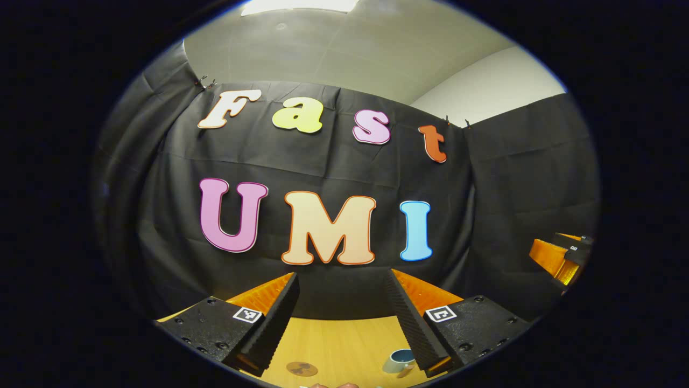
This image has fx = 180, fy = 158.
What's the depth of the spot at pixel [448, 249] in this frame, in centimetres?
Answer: 66.2 centimetres from the camera.
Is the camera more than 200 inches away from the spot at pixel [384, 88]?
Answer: Nope
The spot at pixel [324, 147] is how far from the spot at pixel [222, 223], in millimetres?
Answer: About 530 millimetres apart.
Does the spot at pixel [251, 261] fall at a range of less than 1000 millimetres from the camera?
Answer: Yep
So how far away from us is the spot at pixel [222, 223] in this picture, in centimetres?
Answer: Roughly 50.4 centimetres.
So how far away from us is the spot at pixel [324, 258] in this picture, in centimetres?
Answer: Close to 55.8 centimetres.
